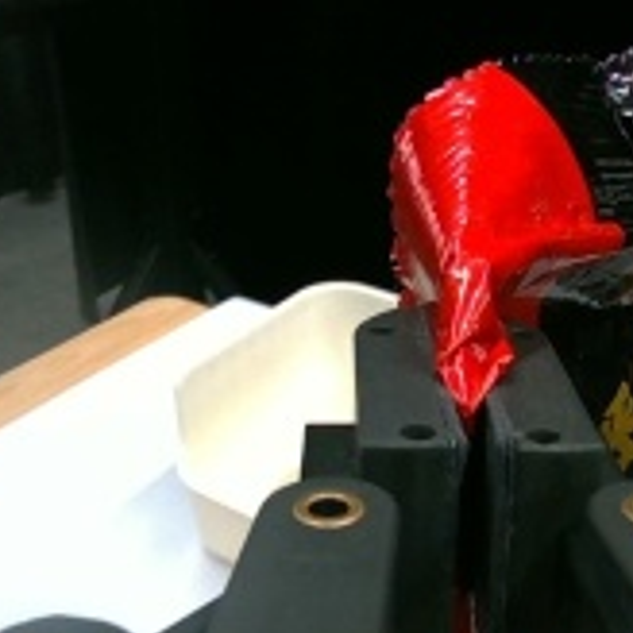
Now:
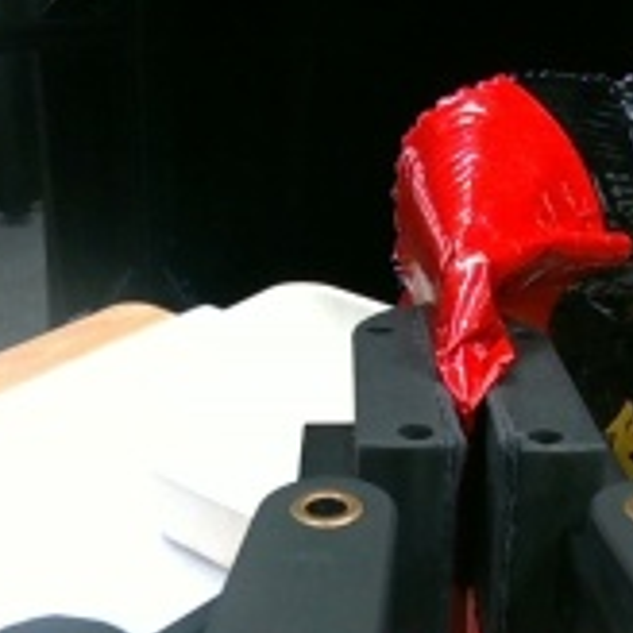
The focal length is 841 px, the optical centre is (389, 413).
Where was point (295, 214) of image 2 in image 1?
[319, 182]
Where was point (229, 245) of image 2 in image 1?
[254, 216]
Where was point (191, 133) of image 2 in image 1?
[209, 104]
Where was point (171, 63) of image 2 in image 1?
[185, 34]
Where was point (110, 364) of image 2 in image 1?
[143, 367]
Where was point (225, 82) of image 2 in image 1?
[241, 51]
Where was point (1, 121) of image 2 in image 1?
[19, 99]
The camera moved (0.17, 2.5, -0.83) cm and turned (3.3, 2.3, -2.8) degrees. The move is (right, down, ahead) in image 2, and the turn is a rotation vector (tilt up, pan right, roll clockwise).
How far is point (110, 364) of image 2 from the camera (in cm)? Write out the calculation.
Match in image 1: (143, 367)
Lens distortion: small
Corrected for the turn = (143, 367) rotated by (-3.3, -2.3, 2.8) degrees = (108, 402)
Shift in y = 402 - 364 = 38 px
Pixels from centre = 402 - 413 = -11 px
Depth = (focal length · move down - pixels from centre · move ahead) / shift = (841 · 2.5 - (-11) · (-0.83)) / 38 = (2102.5 - 9.13) / 38 = 2093.37 / 38 = 55.1 cm
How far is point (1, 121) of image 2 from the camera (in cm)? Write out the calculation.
Match in image 1: (19, 99)
Lens distortion: small
Corrected for the turn = (19, 99) rotated by (-3.3, -2.3, 2.8) degrees = (1, 130)
Shift in y = 130 - 121 = 9 px, too small to triangulate
Estimated depth ≈ 234.9 cm
